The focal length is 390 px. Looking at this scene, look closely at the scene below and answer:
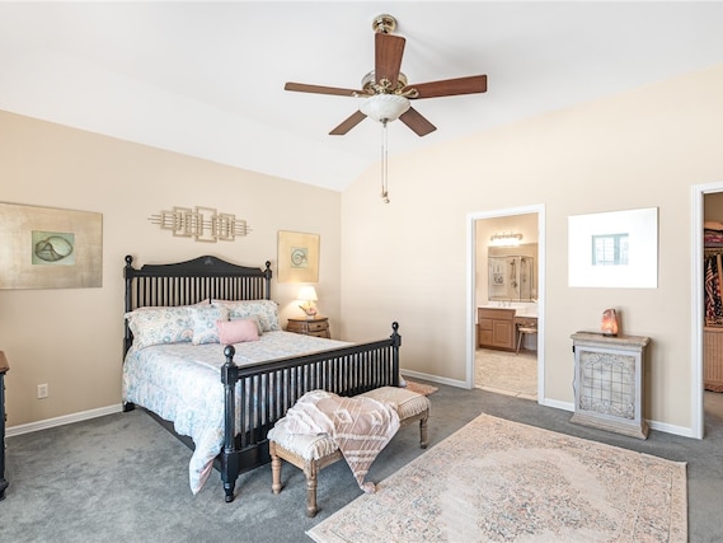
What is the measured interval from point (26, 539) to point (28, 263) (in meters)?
2.31

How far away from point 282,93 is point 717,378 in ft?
18.8

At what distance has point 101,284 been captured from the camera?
12.6 feet

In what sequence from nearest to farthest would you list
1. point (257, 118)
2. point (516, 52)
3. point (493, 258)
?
point (516, 52) → point (257, 118) → point (493, 258)

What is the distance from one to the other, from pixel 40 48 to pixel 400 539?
163 inches

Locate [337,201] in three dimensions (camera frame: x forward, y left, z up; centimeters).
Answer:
(618, 38, 111)

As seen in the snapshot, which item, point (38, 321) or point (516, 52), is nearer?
point (516, 52)

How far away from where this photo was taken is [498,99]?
375 centimetres

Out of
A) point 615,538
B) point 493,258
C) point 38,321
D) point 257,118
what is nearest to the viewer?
point 615,538

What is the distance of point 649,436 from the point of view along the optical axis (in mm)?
3262

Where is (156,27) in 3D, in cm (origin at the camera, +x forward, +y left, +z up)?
(270, 140, 168)

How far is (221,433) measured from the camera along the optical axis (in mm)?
2408

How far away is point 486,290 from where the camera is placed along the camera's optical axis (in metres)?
7.56

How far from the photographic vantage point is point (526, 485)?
2.48 meters

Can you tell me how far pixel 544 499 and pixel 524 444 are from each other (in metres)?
0.79

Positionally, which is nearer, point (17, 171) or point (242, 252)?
point (17, 171)

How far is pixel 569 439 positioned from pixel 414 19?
11.2 ft

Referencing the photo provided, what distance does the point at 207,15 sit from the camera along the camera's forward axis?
8.44 ft

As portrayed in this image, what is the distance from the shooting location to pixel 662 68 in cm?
315

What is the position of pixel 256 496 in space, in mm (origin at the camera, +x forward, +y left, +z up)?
(2424, 652, -1395)

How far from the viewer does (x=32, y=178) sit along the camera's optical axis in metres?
3.47

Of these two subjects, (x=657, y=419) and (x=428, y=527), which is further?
(x=657, y=419)

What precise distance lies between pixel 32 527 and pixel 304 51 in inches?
135
